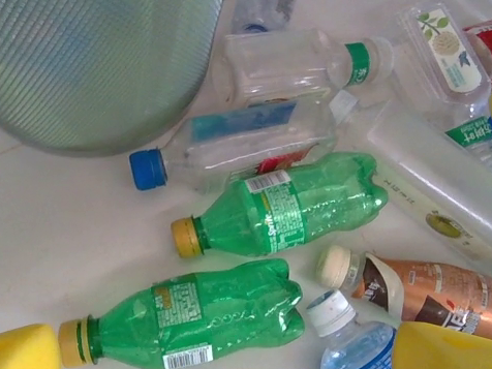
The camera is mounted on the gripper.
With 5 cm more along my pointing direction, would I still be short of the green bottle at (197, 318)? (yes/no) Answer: Yes.
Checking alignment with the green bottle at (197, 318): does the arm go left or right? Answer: Left.
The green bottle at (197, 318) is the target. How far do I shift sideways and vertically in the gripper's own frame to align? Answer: Left by 1.5 cm; down by 10.8 cm.
